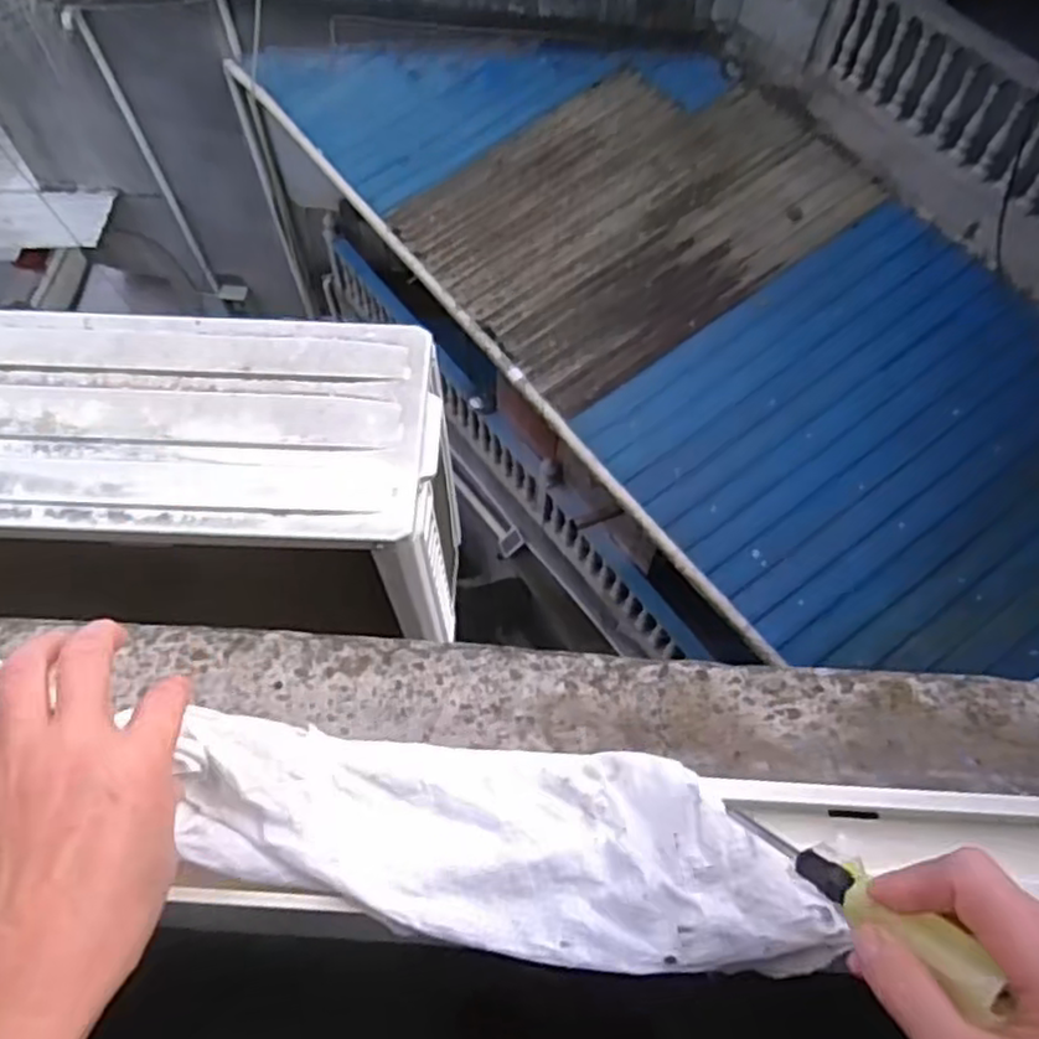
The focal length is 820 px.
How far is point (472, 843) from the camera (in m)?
0.41
